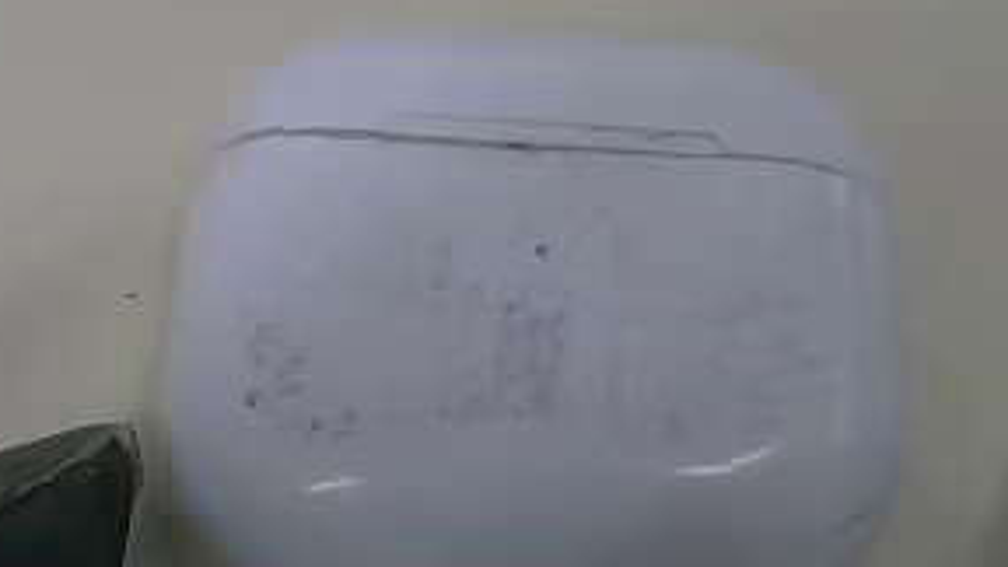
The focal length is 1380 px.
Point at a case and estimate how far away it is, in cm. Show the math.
Position in the image: (537, 327)
Edge pixels: (173, 311), (899, 358)
Size in pixels = √((899 - 173)² + (358 - 311)²) = 728 px
Real size ≈ 4.9 cm
Distance = focal length · real size / size in pixels = 1380 · 4.9 / 728 = 9.3 cm
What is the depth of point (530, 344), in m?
0.089
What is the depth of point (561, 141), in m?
0.095
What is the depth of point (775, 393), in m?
0.089
